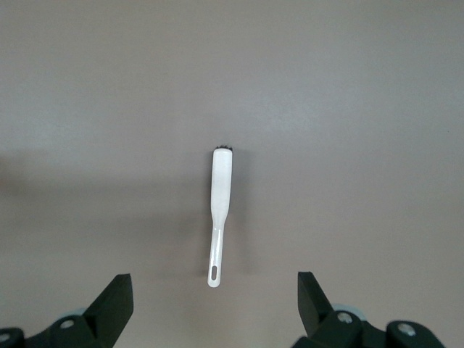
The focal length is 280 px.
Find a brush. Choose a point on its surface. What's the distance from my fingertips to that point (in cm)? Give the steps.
Where the fingertips would meet: pixel (215, 277), depth: about 16.4 cm
Brush: pixel (221, 193), depth: about 56.2 cm
Ahead = object depth - fingertip depth = 56.2 - 16.4 = 39.8 cm
Right of the fingertips: about -1.4 cm
Down from the fingertips: about -2.4 cm
Straight-line distance = sqrt(ahead^2 + right^2 + down^2) = sqrt(39.8^2 + (-1.4)^2 + (-2.4)^2) = 39.9 cm
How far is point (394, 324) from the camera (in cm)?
9.8
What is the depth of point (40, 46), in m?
0.590
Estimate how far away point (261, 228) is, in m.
0.623
